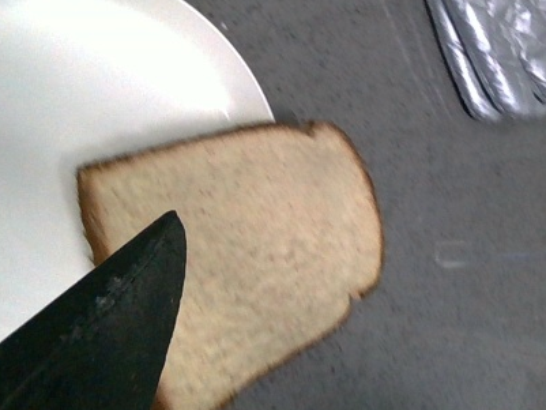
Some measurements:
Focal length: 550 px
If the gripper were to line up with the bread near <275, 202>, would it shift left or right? I'd say left.
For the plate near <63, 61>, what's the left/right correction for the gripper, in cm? Maybe 13 centimetres to the left.
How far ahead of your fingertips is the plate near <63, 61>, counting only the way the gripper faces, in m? Around 0.12 metres to go.
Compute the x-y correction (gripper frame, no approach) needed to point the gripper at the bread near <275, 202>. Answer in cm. Shift 5 centimetres to the left and 9 centimetres down.
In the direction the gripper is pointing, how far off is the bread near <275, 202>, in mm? 123 millimetres from the fingertips.
